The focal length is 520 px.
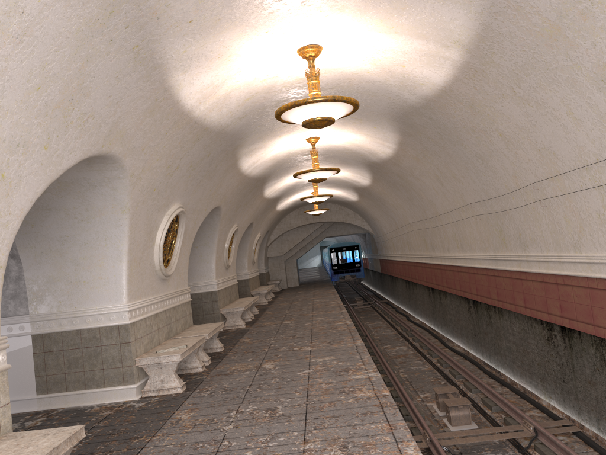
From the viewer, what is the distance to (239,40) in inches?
216

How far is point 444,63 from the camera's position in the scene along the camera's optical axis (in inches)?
239

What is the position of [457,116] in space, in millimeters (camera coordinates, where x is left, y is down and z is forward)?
(-2148, -1546, 7313)

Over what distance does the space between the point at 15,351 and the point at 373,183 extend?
11.0 metres

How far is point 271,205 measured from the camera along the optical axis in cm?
1850

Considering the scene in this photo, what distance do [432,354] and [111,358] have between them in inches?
292

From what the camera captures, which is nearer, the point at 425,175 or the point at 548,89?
the point at 548,89

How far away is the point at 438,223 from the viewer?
40.7 feet

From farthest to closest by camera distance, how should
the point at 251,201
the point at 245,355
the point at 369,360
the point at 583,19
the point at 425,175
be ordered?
the point at 251,201 > the point at 425,175 > the point at 245,355 > the point at 369,360 > the point at 583,19

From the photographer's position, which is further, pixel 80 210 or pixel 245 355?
pixel 245 355

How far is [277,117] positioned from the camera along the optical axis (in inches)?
244

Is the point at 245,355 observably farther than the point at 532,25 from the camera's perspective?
Yes

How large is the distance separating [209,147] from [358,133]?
3.54 m

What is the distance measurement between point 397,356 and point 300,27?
368 inches

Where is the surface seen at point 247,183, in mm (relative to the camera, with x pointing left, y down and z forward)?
(1312, -1045, 12442)

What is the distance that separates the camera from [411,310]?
746 inches

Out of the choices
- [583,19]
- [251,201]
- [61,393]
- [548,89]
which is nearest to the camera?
[583,19]

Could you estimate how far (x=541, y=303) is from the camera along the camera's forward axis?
7.40 meters

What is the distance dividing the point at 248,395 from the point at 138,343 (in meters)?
1.78

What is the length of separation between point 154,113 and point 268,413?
3423 mm

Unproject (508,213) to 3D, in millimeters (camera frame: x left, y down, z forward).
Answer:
(-3138, -213, 8031)

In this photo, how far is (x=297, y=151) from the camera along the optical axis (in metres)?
12.1

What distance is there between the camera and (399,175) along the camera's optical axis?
12.6 meters
